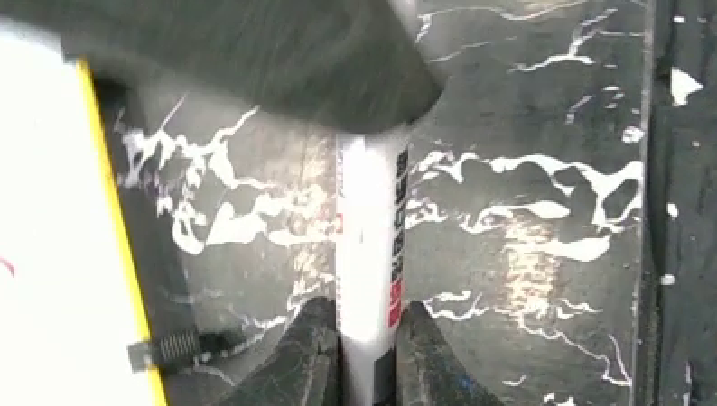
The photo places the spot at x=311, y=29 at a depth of 8.9 cm.
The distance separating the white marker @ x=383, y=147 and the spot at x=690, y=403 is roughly 22.6 cm.
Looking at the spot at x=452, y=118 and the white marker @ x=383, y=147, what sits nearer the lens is the white marker @ x=383, y=147.
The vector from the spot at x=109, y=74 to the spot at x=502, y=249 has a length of 22.3 cm.
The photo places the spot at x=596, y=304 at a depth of 29.6 cm.
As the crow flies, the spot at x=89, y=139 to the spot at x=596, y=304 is 24.0 cm.
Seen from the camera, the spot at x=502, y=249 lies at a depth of 31.3 cm.
